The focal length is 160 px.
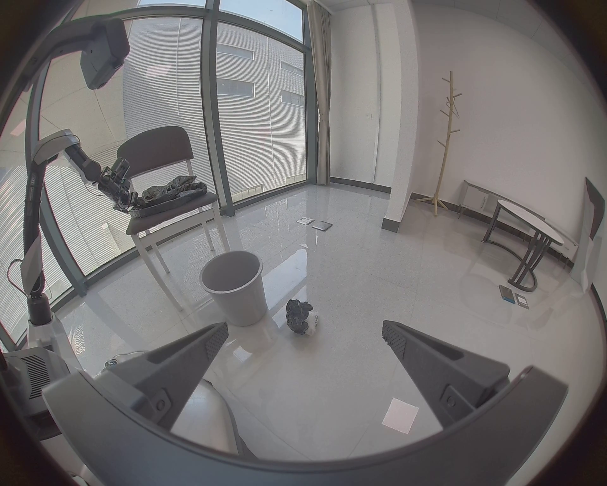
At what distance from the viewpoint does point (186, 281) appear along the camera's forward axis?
0.783 m

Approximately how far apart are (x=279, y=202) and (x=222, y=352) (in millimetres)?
1545

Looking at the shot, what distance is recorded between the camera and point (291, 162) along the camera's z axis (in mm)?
2150

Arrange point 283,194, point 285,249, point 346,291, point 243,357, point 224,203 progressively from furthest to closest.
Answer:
point 283,194, point 224,203, point 285,249, point 346,291, point 243,357

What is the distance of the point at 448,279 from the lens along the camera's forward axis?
2.436ft

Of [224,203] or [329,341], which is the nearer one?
[329,341]

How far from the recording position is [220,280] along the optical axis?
2.023 feet

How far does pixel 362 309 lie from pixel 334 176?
2.372 m

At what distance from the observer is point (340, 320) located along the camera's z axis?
614 mm

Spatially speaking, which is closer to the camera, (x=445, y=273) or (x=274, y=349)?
(x=274, y=349)

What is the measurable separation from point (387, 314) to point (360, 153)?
7.446 ft

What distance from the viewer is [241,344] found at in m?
0.527

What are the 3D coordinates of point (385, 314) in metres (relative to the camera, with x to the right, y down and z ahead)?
(0.351, 0.307, 0.619)

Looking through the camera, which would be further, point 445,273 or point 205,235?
point 205,235

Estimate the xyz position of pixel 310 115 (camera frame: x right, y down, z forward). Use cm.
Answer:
(10.9, -182.5, 196.0)

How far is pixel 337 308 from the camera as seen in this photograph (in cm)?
66.7

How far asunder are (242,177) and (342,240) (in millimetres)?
1275

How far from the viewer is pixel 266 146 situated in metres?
1.745

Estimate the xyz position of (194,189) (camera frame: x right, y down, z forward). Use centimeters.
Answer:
(-44.6, -22.1, 57.1)

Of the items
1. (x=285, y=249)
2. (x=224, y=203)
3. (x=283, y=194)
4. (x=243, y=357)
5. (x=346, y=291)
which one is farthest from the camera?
(x=283, y=194)

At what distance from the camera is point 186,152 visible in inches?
27.06

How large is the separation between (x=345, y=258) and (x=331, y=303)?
345 mm

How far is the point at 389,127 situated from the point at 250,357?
2.658 m
